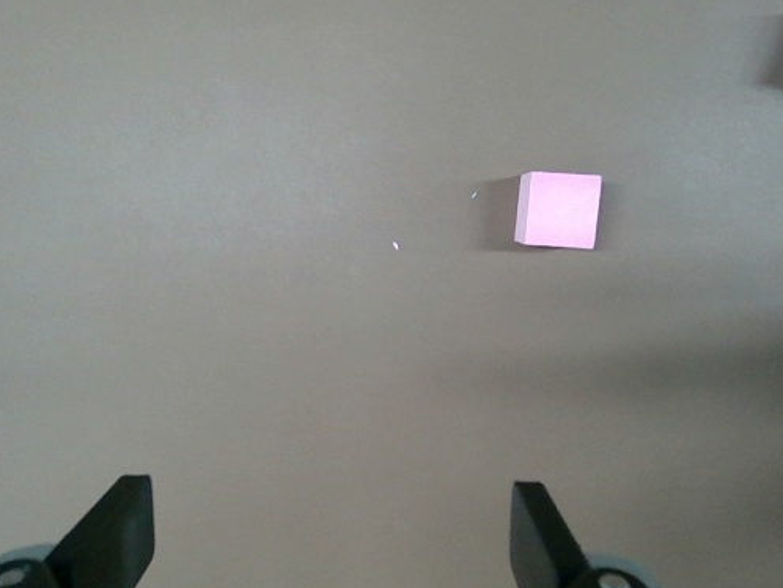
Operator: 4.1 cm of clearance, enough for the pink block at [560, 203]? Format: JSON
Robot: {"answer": false}
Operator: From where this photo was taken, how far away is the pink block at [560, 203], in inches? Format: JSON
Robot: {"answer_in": 20.5}
